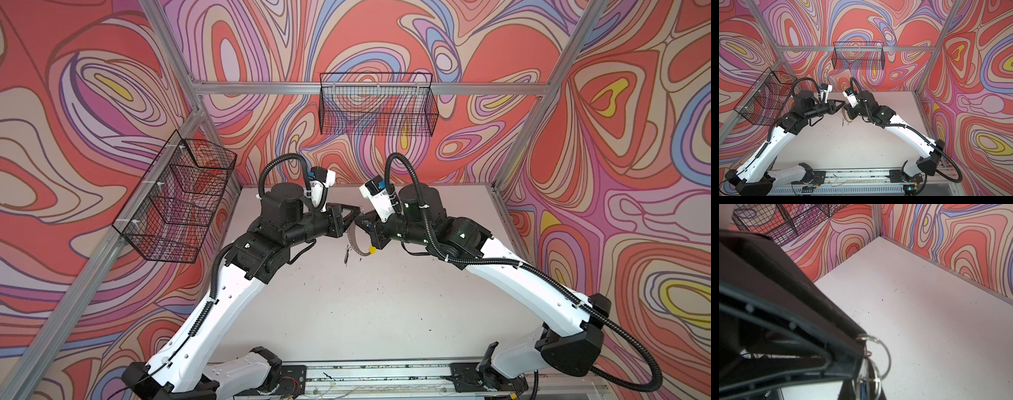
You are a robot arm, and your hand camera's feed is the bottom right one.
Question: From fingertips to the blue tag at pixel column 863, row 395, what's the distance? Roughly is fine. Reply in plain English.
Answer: Straight-line range from the fingertips to the blue tag at pixel column 863, row 395: 1 inch.

